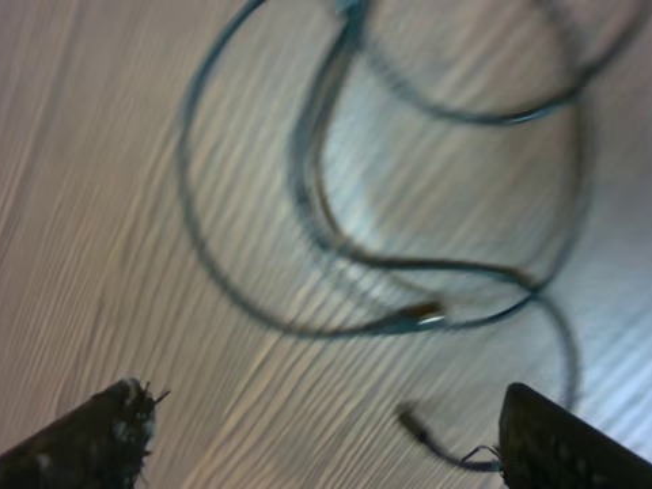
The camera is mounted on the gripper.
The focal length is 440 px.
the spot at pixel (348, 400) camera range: 0.286m
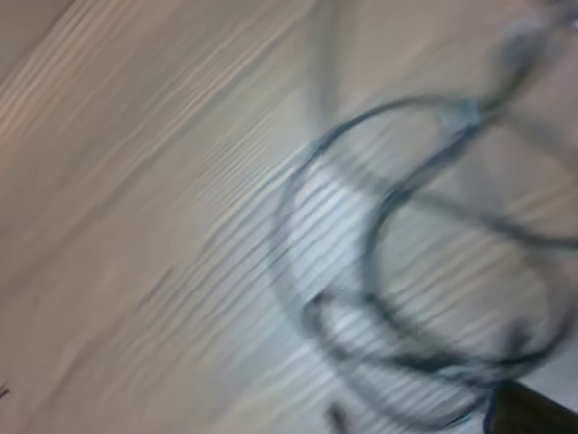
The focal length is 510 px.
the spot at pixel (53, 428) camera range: 0.448m
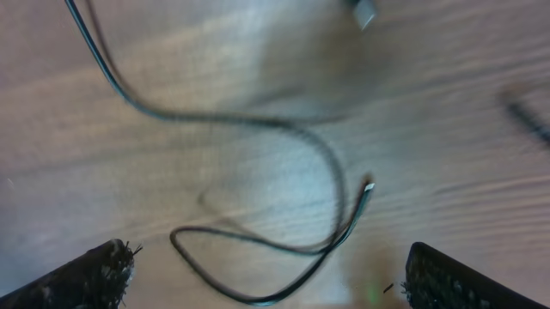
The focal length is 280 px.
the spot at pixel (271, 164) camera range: 0.239m
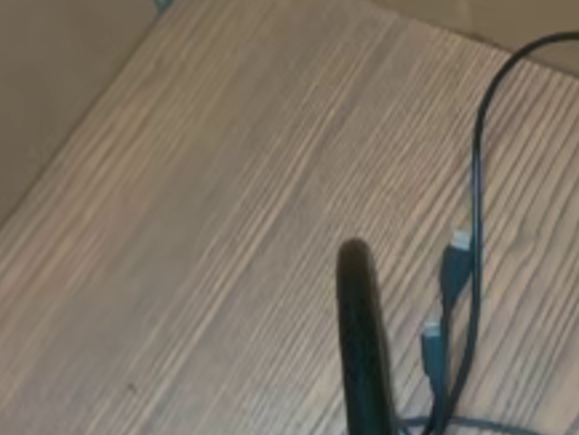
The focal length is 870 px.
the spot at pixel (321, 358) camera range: 0.516m
